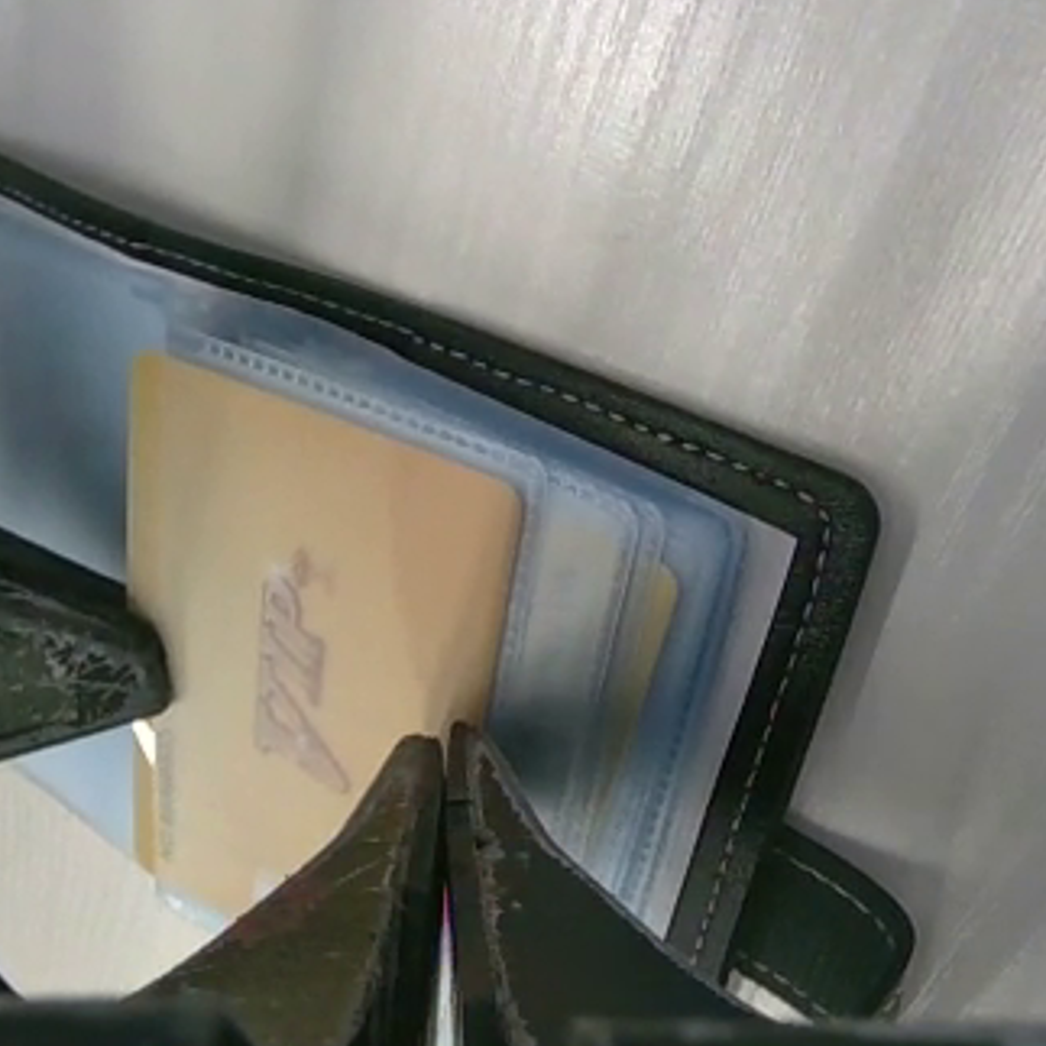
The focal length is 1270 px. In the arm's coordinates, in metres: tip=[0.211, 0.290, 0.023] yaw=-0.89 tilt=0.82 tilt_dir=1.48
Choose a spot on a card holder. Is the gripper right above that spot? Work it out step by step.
Card holder: pixel (775, 914)
Where the gripper would land: (516, 720)
Error right in the picture ≈ 0.038 m
Error up in the picture ≈ -0.012 m
Picture right, in the arm's axes = (cos(yaw), sin(yaw)) = (cos(-0.89), sin(-0.89)) = (0.629, -0.777)
Picture up, in the arm's axes = (-sin(yaw), cos(yaw)) = (0.777, 0.629)
Move = error right · picture right + error up · picture up = 0.038 · (0.629, -0.777) + (-0.012) · (0.777, 0.629) = (0.015, -0.037) m
Goal = tip + move = (0.211, 0.290) + (0.015, -0.037) = (0.226, 0.253) m
Length of the move = √(0.015² + (-0.037)²) = 0.040 m
Lined up (within 0.02 m)? 0.040 ≥ 0.02, so no
